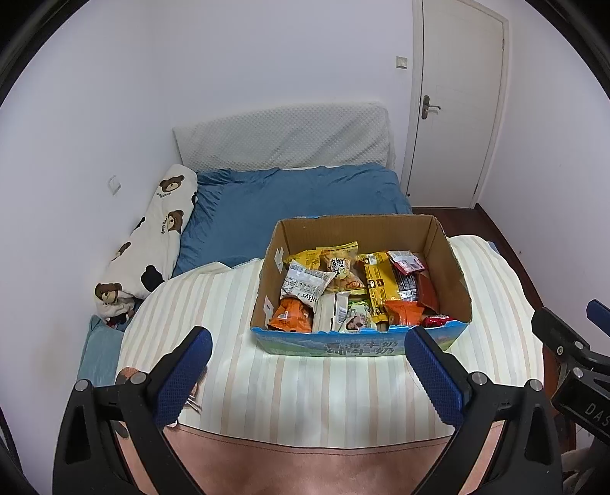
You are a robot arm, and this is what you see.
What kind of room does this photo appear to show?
A bedroom
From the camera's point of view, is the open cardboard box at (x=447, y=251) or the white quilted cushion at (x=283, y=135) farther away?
the white quilted cushion
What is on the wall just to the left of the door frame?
A light switch
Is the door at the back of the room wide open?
No, the door is closed.
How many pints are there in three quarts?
Six pints
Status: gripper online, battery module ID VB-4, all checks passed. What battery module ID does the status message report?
The battery module ID is VB-4.
